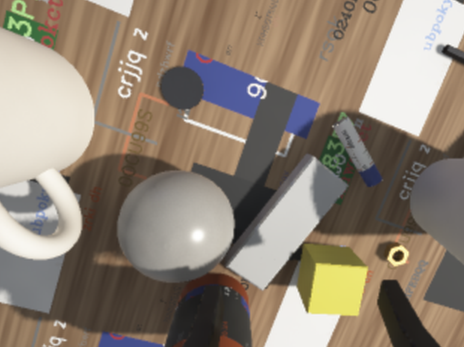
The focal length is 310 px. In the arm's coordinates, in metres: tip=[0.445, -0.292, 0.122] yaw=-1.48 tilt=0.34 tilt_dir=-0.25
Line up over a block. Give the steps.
Block: at (285, 222)
Going straight down, the gripper lands at: (282, 247)
Gap right in the picture: about 0.001 m
Gap up in the picture: about 0.015 m
Picture right, in the arm's axes = (cos(yaw), sin(yaw)) = (cos(-1.48), sin(-1.48)) = (0.091, -0.996)
Picture up, in the arm's axes = (-sin(yaw), cos(yaw)) = (0.996, 0.091)
Move = gap right * picture right + gap up * picture up = 0.001 * (0.091, -0.996) + 0.015 * (0.996, 0.091) = (0.015, 0.000) m
Goal = tip + move = (0.445, -0.292) + (0.015, 0.000) = (0.460, -0.292) m
Distance to move = sqrt(0.015^2 + 0.000^2) = 0.015 m
Lined up to begin with (within 0.02 m)? 0.015 < 0.02, so yes
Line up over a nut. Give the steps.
Nut: at (392, 250)
Going straight down, the gripper lands at: (282, 247)
Gap right in the picture: about 0.074 m
Gap up in the picture: about -0.013 m
Picture right, in the arm's axes = (cos(yaw), sin(yaw)) = (cos(-1.48), sin(-1.48)) = (0.091, -0.996)
Picture up, in the arm's axes = (-sin(yaw), cos(yaw)) = (0.996, 0.091)
Move = gap right * picture right + gap up * picture up = 0.074 * (0.091, -0.996) + (-0.013) * (0.996, 0.091) = (-0.006, -0.075) m
Goal = tip + move = (0.445, -0.292) + (-0.006, -0.075) = (0.439, -0.367) m
Distance to move = sqrt((-0.006)^2 + (-0.075)^2) = 0.075 m
Lined up to begin with (within 0.02 m)? 0.075 >= 0.02, so no
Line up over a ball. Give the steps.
Ball: at (175, 226)
Going straight down, the gripper lands at: (282, 247)
Gap right in the picture: about -0.052 m
Gap up in the picture: about 0.029 m
Picture right, in the arm's axes = (cos(yaw), sin(yaw)) = (cos(-1.48), sin(-1.48)) = (0.091, -0.996)
Picture up, in the arm's axes = (-sin(yaw), cos(yaw)) = (0.996, 0.091)
Move = gap right * picture right + gap up * picture up = -0.052 * (0.091, -0.996) + 0.029 * (0.996, 0.091) = (0.024, 0.054) m
Goal = tip + move = (0.445, -0.292) + (0.024, 0.054) = (0.469, -0.238) m
Distance to move = sqrt(0.024^2 + 0.054^2) = 0.059 m
Lined up to begin with (within 0.02 m)? 0.059 >= 0.02, so no
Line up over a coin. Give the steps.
Coin: at (181, 87)
Going straight down, the gripper lands at: (282, 247)
Gap right in the picture: about -0.052 m
Gap up in the picture: about 0.092 m
Picture right, in the arm's axes = (cos(yaw), sin(yaw)) = (cos(-1.48), sin(-1.48)) = (0.091, -0.996)
Picture up, in the arm's axes = (-sin(yaw), cos(yaw)) = (0.996, 0.091)
Move = gap right * picture right + gap up * picture up = -0.052 * (0.091, -0.996) + 0.092 * (0.996, 0.091) = (0.087, 0.060) m
Goal = tip + move = (0.445, -0.292) + (0.087, 0.060) = (0.532, -0.232) m
Distance to move = sqrt(0.087^2 + 0.060^2) = 0.106 m
Lined up to begin with (within 0.02 m)? 0.106 >= 0.02, so no
